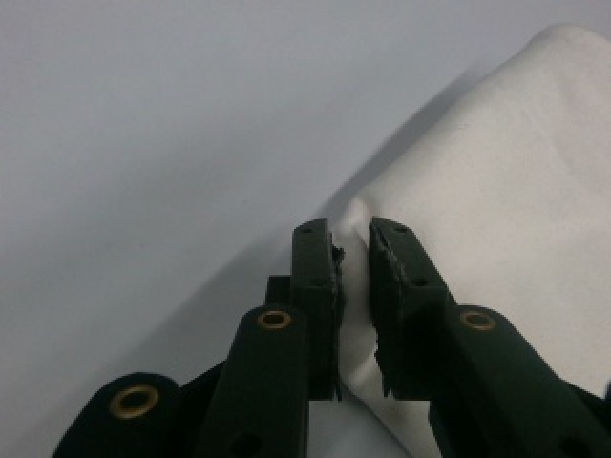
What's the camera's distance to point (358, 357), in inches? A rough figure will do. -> 3 in
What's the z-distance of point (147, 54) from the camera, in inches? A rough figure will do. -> 6 in
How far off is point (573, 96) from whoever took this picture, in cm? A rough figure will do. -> 10 cm
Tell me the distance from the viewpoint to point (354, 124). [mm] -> 151 mm
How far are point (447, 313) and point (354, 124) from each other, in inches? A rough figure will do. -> 4 in
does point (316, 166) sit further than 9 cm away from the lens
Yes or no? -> yes
